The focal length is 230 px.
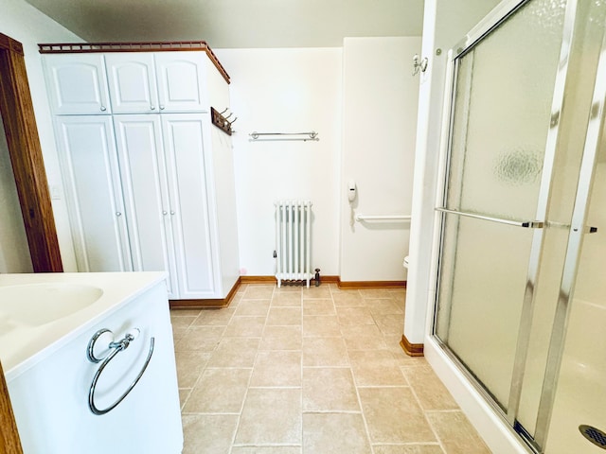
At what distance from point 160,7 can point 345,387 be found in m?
2.96

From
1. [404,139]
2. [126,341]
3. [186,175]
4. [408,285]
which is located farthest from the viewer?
[404,139]

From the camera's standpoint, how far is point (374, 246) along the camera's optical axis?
2.53 metres

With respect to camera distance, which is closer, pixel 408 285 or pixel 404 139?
pixel 408 285

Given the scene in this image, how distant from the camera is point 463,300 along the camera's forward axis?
1.32 meters

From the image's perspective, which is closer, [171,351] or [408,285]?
[171,351]

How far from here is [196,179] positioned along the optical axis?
1.96 m

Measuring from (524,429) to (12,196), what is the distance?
331 centimetres

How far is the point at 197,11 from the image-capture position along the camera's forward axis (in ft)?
6.02

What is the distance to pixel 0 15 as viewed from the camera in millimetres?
1547

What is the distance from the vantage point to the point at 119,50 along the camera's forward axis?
178 cm

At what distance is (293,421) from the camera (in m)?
1.13

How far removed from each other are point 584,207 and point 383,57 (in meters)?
2.16

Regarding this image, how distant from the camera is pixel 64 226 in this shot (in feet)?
6.40

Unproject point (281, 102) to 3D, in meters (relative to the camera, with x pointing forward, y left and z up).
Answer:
(2.43, 0.22, 1.30)

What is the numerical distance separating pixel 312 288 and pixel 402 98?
7.14 feet

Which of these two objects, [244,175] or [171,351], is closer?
[171,351]

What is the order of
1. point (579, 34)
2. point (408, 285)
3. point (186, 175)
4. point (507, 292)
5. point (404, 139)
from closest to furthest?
point (579, 34)
point (507, 292)
point (408, 285)
point (186, 175)
point (404, 139)

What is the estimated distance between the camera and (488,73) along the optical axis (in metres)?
1.13

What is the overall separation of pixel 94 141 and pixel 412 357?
291 centimetres

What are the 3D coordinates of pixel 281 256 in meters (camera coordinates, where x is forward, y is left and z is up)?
(2.57, 0.24, -0.33)

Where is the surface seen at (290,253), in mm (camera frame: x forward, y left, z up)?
(2559, 141, -297)

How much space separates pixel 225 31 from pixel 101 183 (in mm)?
1710
